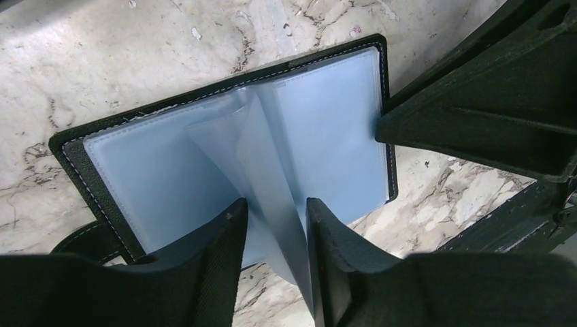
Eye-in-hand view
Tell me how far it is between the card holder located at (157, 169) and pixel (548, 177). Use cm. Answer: It's about 16.7cm.
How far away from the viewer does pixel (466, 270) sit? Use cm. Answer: Approximately 3.3cm.
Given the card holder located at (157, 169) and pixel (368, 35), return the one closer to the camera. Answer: The card holder located at (157, 169) is closest.
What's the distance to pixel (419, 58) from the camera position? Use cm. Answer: Looks like 16.9cm.
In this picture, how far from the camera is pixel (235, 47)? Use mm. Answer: The camera is 128mm from pixel (235, 47).
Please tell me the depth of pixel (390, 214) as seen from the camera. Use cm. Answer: The depth is 21.1cm.
